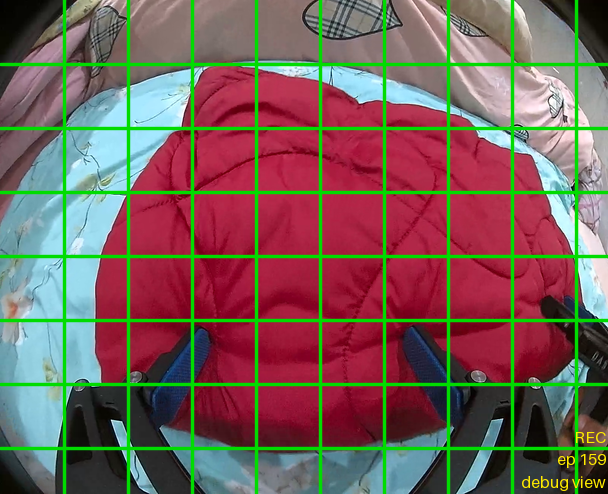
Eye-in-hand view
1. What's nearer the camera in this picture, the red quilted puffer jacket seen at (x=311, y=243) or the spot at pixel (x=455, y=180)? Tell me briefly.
the red quilted puffer jacket seen at (x=311, y=243)
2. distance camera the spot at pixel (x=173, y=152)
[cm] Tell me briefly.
Roughly 13.9 centimeters from the viewpoint.
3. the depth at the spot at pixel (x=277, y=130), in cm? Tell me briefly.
Approximately 13.6 centimeters.
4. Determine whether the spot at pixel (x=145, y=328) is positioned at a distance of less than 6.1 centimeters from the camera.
No.
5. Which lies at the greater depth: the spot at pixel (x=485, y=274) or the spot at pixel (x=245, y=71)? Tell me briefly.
The spot at pixel (x=245, y=71) is farther.
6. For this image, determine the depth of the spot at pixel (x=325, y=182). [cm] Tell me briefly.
The depth is 12.2 centimeters.
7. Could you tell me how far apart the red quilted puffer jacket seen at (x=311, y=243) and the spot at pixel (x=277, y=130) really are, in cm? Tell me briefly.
Just about 8.5 centimeters.
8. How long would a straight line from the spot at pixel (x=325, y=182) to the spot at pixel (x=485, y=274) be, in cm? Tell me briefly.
Just about 10.8 centimeters.
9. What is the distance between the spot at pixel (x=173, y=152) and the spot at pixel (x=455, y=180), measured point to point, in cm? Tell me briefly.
Roughly 21.0 centimeters in a straight line.
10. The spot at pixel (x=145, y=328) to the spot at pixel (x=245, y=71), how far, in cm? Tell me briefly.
My estimate is 22.5 centimeters.
